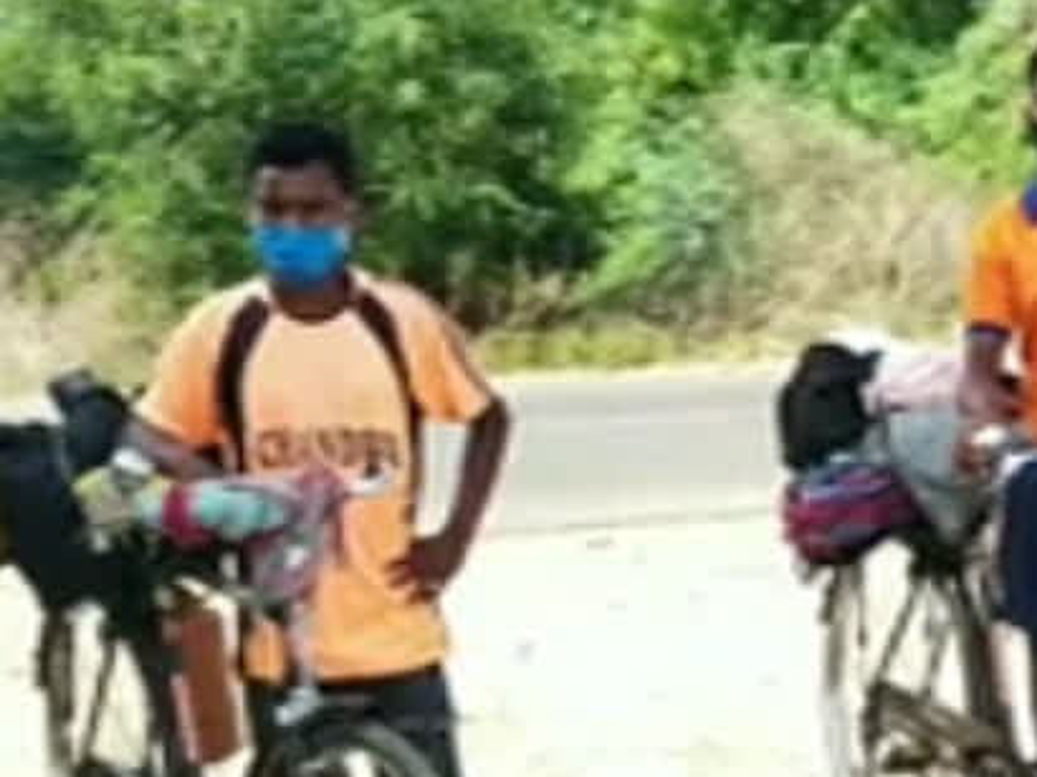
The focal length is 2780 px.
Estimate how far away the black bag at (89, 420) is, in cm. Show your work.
Edge pixels: (78, 367), (105, 463)
Real size ≈ 19.2 cm
Apparent size = √((105 - 78)² + (463 - 367)²) = 100 px
Depth = focal length × real size / apparent size = 2780 × 19.2 / 100 = 533.8 cm
